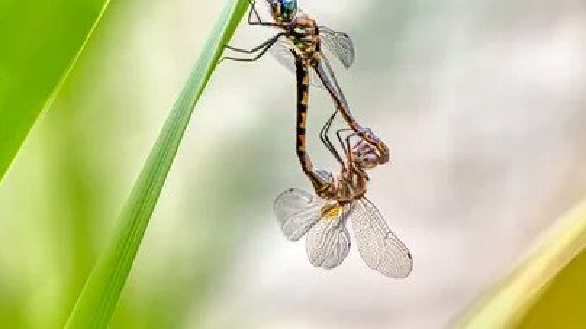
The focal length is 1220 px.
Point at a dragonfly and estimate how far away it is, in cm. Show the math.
Pixel: (335, 205)
Edges: (295, 57), (385, 274)
Size in the image = sqrt((385 - 295)^2 + (274 - 57)^2) = 235 px
True size ≈ 5.5 cm
Distance from the camera = focal length * true size / size in the image = 1220 * 5.5 / 235 = 28.6 cm
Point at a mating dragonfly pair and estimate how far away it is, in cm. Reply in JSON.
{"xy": [345, 151], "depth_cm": 28.9}
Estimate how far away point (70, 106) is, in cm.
22.7
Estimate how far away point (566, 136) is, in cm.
43.2
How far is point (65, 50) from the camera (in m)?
0.149
